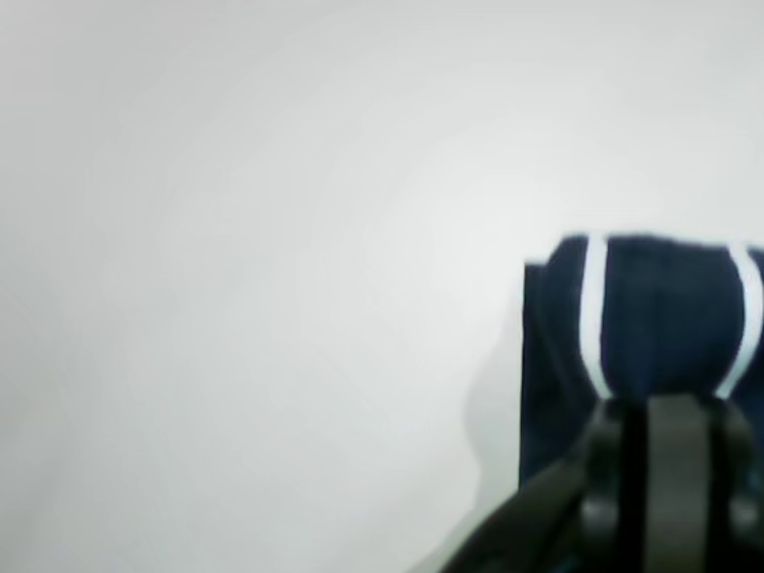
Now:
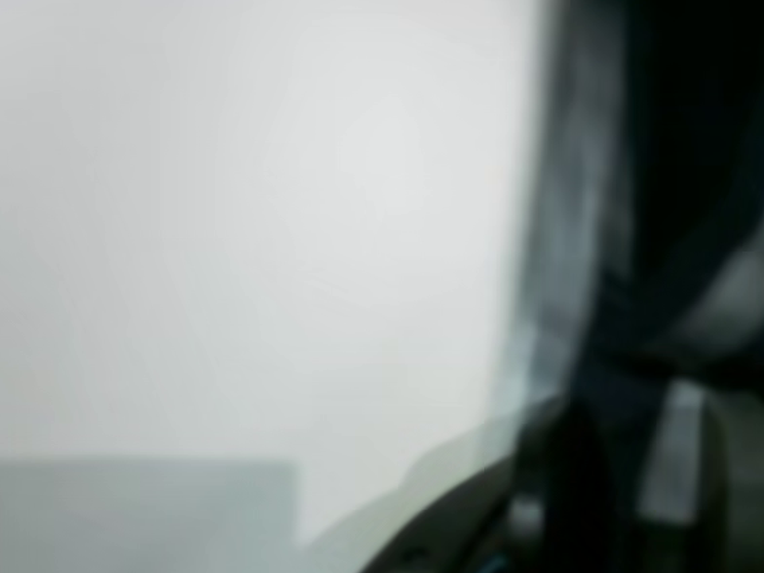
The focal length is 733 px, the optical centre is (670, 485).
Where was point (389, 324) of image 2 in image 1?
[368, 525]
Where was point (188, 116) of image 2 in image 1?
[255, 410]
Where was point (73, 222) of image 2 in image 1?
[189, 474]
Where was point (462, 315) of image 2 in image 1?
[412, 517]
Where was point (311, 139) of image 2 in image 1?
[323, 418]
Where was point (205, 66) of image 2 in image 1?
[264, 382]
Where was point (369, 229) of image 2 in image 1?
[356, 468]
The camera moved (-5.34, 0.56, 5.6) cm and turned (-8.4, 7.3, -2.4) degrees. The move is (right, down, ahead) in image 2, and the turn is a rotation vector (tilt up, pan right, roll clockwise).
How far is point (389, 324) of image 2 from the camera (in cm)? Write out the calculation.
In image 1: (368, 525)
Lens distortion: small
With the camera's turn undone = (368, 525) rotated by (8.4, -7.3, 2.4) degrees = (251, 401)
Disparity in x = 251 − 389 = -138 px
Pixels from centre = 251 − 670 = -419 px
Depth = (focal length × move right − pixels from centre × move ahead) / disparity = (733 × (-5.34) − (-419) × 5.6) / (-138) = (-3914.22 − (-2346.4)) / (-138) = -1567.82 / (-138) = 11.4 cm
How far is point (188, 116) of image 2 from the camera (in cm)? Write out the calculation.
In image 1: (255, 410)
Lens distortion: small
With the camera's turn undone = (255, 410) rotated by (8.4, -7.3, 2.4) degrees = (112, 265)
Disparity in y = 265 − 116 = 149 px
Pixels from centre = 265 − 485 = -220 px
Depth = (focal length × move down − pixels from centre × move ahead) / disparity = (733 × 0.56 − (-220) × 5.6) / 149 = (410.48 − (-1232)) / 149 = 1642.48 / 149 = 11.0 cm
